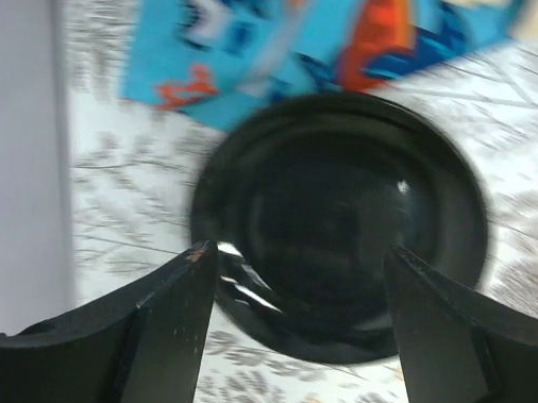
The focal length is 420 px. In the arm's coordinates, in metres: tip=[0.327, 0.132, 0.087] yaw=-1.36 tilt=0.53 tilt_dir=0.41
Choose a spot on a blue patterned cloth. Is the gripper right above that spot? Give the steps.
Blue patterned cloth: at (290, 17)
Where the gripper would land: (317, 189)
Gap right in the image ≈ -0.011 m
Gap up in the image ≈ 0.081 m
Image right, in the arm's axes = (cos(yaw), sin(yaw)) = (cos(-1.36), sin(-1.36)) = (0.209, -0.978)
Image up, in the arm's axes = (-sin(yaw), cos(yaw)) = (0.978, 0.209)
Move = gap right × image right + gap up × image up = -0.011 × (0.209, -0.978) + 0.081 × (0.978, 0.209) = (0.077, 0.028) m
Goal = tip + move = (0.327, 0.132) + (0.077, 0.028) = (0.404, 0.160) m
Length of the move = √(0.077² + 0.028²) = 0.082 m
Lined up (within 0.02 m)? 0.082 ≥ 0.02, so no
